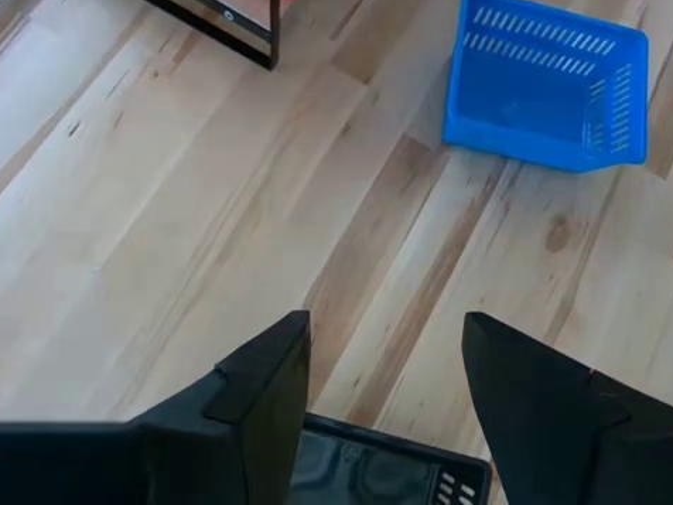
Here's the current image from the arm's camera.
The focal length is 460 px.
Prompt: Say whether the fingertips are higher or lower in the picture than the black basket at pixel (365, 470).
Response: higher

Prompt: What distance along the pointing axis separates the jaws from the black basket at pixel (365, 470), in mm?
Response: ~148 millimetres

